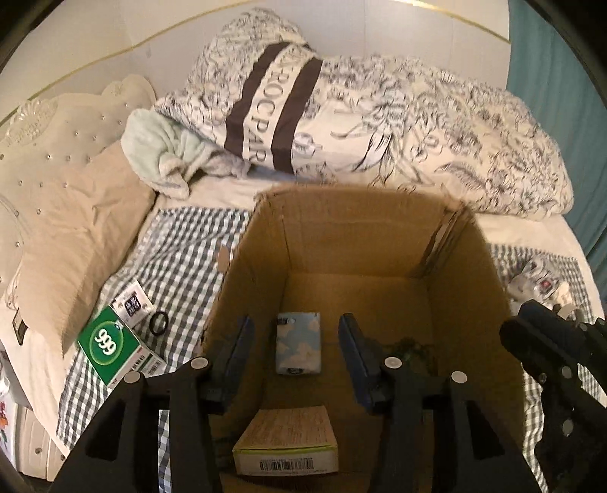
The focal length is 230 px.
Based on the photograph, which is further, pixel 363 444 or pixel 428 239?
pixel 428 239

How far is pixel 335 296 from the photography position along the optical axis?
310 mm

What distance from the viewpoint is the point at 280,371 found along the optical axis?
240mm

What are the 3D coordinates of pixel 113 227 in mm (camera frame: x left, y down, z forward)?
(363, -66, 365)

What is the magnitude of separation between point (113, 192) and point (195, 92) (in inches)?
11.43

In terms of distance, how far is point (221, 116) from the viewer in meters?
0.363

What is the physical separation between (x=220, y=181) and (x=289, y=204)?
1.173ft

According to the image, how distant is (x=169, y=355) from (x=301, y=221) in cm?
25.5

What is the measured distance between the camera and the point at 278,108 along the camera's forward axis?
13.46 inches

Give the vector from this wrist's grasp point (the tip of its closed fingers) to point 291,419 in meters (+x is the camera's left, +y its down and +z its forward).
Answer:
(0.002, 0.115, 0.053)

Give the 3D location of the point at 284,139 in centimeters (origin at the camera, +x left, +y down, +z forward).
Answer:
(1.7, -20.7, 36.4)

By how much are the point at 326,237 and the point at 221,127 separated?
0.300 meters

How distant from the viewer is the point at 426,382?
0.218 feet

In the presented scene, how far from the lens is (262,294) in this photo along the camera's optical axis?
0.784 ft

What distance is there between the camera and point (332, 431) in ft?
0.475

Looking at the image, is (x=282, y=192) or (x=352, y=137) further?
(x=352, y=137)

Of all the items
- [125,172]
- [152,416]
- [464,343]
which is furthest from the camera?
[125,172]

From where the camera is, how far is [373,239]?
0.872 ft

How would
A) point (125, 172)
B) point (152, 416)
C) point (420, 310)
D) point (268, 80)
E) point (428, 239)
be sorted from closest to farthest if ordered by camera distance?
1. point (152, 416)
2. point (428, 239)
3. point (420, 310)
4. point (268, 80)
5. point (125, 172)

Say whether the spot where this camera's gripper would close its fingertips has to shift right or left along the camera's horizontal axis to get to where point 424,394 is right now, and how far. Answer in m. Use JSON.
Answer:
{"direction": "right", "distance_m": 0.045}

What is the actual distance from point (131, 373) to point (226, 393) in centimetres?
3.8

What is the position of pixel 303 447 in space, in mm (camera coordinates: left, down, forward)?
(-7, 127, 122)

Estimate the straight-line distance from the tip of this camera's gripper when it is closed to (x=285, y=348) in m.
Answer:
0.138

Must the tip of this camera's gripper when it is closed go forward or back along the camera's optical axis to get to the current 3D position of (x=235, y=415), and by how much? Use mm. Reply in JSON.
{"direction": "forward", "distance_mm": 32}

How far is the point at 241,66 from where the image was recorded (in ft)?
1.153

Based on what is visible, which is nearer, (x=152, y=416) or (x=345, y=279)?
(x=152, y=416)

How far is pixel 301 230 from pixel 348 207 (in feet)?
0.209
